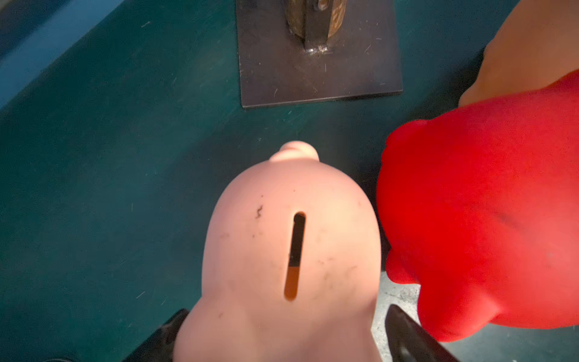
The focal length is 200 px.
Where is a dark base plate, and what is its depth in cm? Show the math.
Location: (284, 76)
Edge pixels: (238, 54), (397, 44)
Span in the image = sqrt((397 - 238)^2 + (54 - 44)^2) = 159 px
True span ≈ 14.3 cm
Distance from the camera = focal length * true span / span in the image = 200 * 14.3 / 159 = 18.0 cm
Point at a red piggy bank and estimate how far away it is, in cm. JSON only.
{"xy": [479, 179], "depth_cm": 8.8}
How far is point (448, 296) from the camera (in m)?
0.098
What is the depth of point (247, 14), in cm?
18.9
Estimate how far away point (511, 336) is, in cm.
16.3
